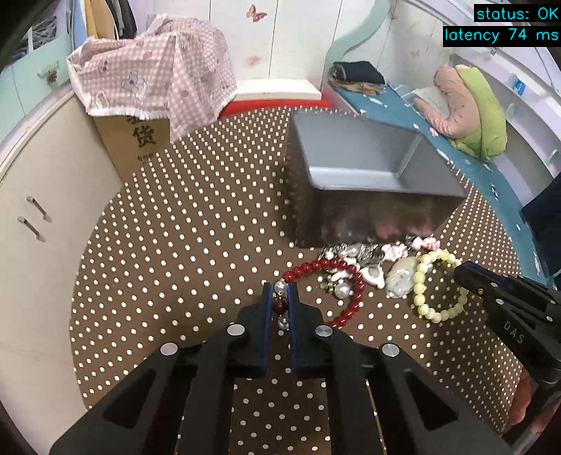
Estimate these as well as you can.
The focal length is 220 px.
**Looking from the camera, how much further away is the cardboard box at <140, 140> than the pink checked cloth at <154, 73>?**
247 mm

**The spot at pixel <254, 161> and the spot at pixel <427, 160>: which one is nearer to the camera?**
the spot at pixel <427, 160>

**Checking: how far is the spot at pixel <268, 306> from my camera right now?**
98 mm

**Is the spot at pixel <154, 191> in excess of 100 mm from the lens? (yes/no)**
yes

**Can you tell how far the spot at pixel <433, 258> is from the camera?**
156 mm

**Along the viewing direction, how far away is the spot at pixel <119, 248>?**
157 mm

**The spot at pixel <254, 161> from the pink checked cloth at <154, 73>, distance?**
635 mm

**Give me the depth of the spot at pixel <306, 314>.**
91 mm

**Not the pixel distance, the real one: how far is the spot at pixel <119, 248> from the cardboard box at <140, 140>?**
826 mm

